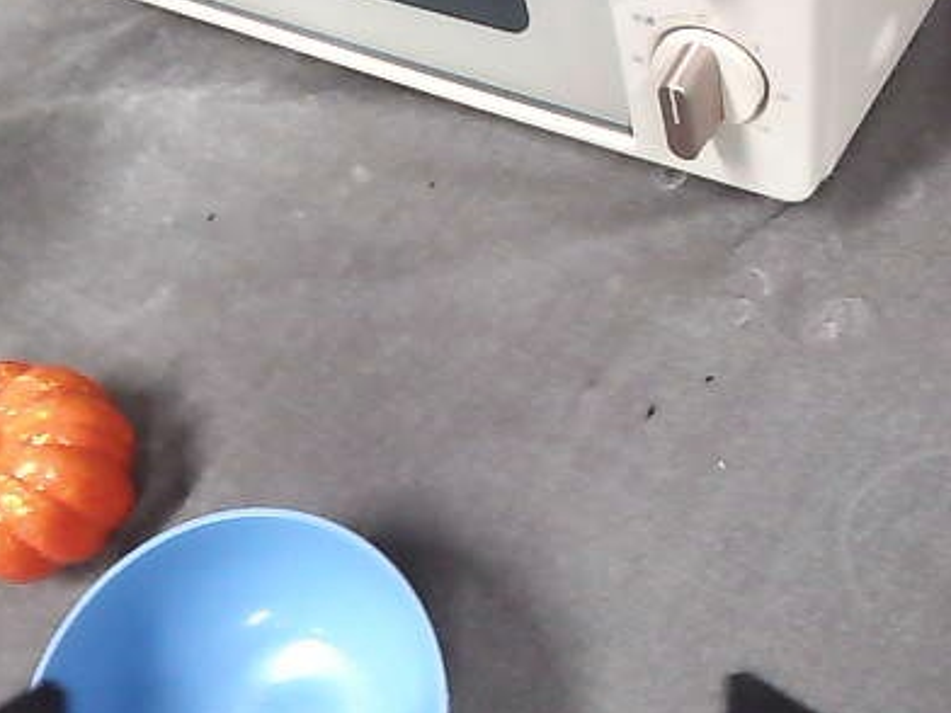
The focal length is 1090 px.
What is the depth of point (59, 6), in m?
0.572
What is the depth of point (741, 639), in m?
0.332
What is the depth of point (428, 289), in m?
0.423
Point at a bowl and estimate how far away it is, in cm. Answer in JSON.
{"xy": [248, 670], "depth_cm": 36.7}
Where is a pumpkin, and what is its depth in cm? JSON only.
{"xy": [18, 464], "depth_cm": 38.5}
